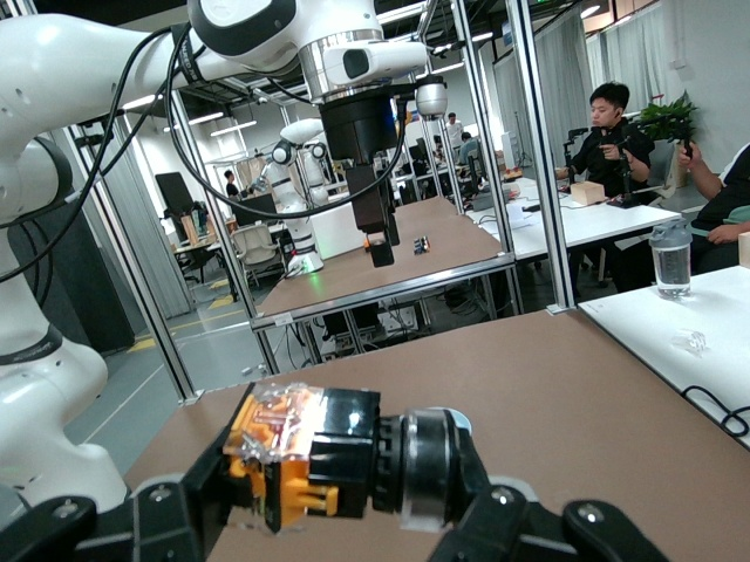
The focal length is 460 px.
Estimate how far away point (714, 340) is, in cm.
96.5
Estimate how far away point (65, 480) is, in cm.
63.2
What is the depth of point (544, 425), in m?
0.849
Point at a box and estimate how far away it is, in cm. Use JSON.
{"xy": [584, 192], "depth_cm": 248.3}
